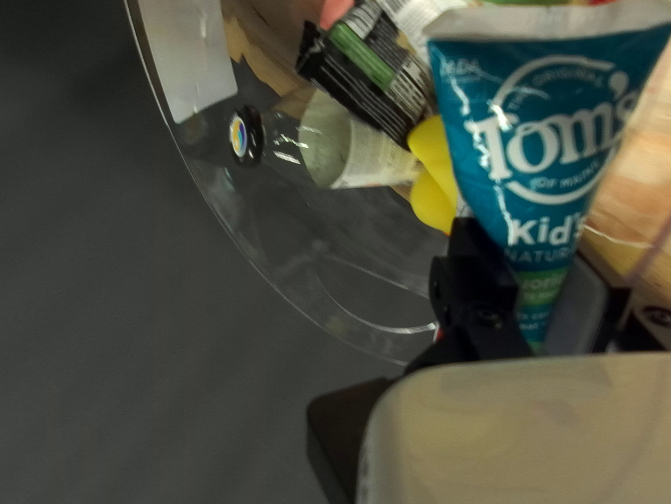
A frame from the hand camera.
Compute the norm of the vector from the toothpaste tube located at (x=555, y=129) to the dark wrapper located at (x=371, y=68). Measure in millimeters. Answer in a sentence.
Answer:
The Euclidean distance from the toothpaste tube located at (x=555, y=129) to the dark wrapper located at (x=371, y=68) measures 242 mm.
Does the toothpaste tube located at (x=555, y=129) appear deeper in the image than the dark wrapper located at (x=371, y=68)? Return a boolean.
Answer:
False
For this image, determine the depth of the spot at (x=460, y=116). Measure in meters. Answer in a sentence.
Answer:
From where the picture was taken, the spot at (x=460, y=116) is about 0.117 m away.
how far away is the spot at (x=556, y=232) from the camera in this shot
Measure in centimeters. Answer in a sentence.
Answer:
The depth of the spot at (x=556, y=232) is 12.6 cm.
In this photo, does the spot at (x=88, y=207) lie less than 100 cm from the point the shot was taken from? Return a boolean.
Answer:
True
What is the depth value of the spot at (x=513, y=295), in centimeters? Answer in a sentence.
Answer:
The spot at (x=513, y=295) lies at roughly 11.9 cm from the camera.
